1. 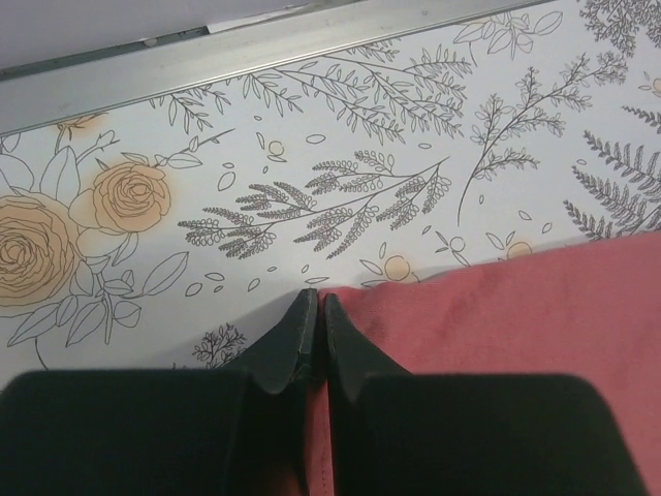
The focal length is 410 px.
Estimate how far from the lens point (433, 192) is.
17.1 centimetres
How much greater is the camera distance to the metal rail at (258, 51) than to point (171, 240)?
3.3 centimetres
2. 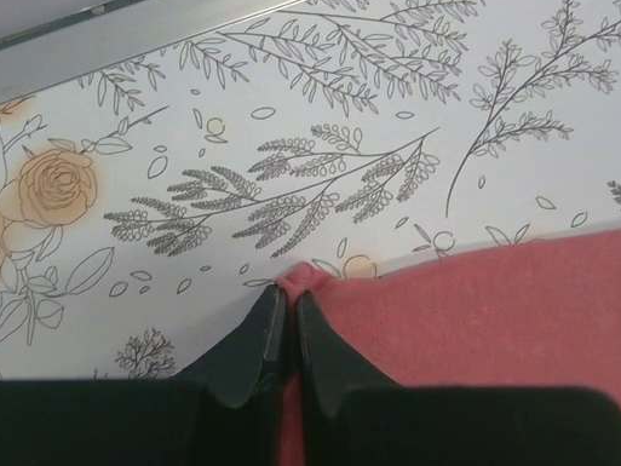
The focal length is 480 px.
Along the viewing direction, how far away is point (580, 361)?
14.6 centimetres
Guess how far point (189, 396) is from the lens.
3.3 centimetres
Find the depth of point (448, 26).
16.4 centimetres
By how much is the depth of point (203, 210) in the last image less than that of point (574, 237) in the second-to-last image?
2.9 centimetres
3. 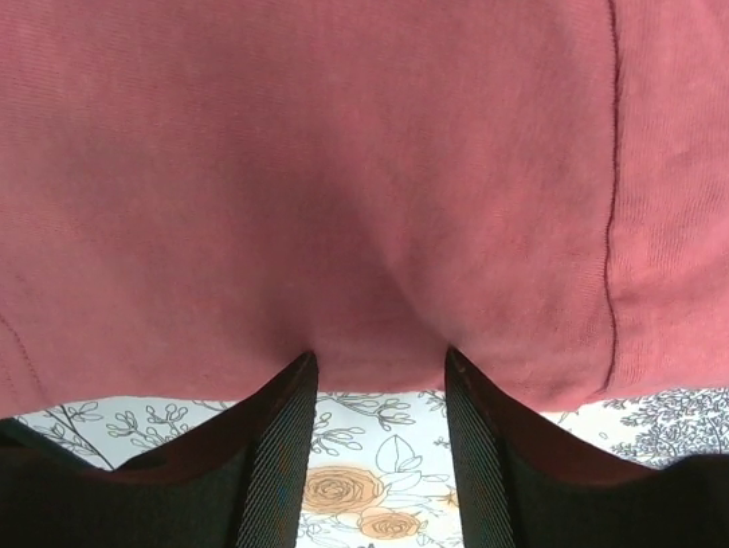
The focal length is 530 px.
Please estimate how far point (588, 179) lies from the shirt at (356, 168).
5.0 centimetres
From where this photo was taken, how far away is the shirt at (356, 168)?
11.2 centimetres
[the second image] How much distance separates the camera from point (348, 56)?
16.2 centimetres
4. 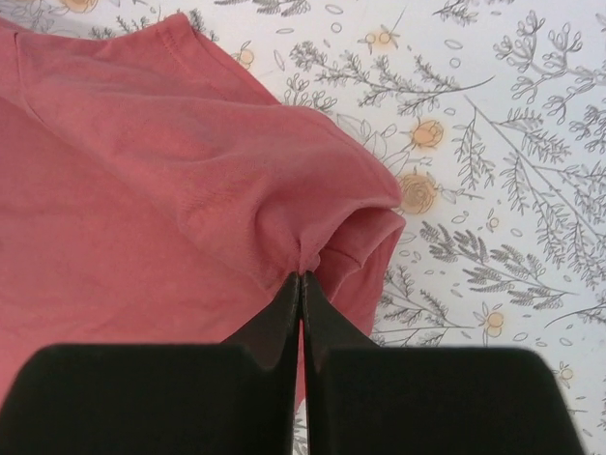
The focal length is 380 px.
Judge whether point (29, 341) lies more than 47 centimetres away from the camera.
No
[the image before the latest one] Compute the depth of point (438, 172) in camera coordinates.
11.2 centimetres
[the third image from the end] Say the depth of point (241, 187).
15.6 centimetres
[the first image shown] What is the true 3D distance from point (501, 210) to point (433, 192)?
3.3 centimetres
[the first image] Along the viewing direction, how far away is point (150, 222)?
14.6 centimetres
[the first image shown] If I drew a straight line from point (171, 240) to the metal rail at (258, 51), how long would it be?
9.5 centimetres
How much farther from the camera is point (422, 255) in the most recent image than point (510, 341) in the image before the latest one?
11.6 centimetres
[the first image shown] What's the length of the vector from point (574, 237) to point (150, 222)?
18.2 centimetres
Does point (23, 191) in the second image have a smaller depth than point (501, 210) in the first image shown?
Yes
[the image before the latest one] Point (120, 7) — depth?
9.2 centimetres
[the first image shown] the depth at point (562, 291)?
17.5 centimetres
